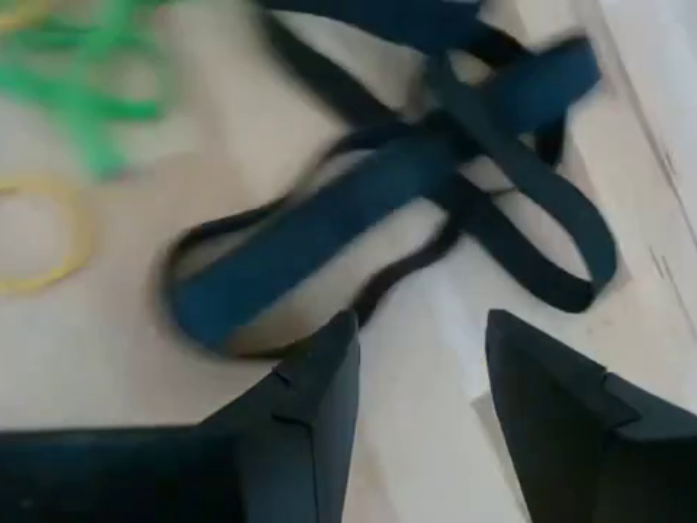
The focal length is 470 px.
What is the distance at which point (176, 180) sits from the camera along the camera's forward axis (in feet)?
0.45

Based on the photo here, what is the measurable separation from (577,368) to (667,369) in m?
0.14

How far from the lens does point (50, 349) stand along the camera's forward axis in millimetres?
123

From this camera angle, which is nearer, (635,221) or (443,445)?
(443,445)

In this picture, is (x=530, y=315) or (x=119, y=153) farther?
(x=530, y=315)

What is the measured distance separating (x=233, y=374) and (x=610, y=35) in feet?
0.66

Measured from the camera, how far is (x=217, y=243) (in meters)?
0.14

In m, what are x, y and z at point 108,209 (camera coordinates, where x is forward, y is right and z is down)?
(0.130, -0.063, -0.014)

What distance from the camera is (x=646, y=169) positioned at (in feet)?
0.62

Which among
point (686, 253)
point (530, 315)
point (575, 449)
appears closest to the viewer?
point (575, 449)

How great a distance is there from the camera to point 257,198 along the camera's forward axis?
14.1 centimetres

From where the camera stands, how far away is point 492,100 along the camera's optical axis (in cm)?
14.3

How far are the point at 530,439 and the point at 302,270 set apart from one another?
2.79 inches

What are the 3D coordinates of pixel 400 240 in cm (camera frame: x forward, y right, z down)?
(15.3, 1.7, -0.7)

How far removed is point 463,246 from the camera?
16.0 centimetres

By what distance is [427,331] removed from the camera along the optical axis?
0.15 metres

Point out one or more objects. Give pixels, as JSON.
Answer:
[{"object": "black bands", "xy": [402, 191]}]

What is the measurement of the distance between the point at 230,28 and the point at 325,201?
0.06 metres
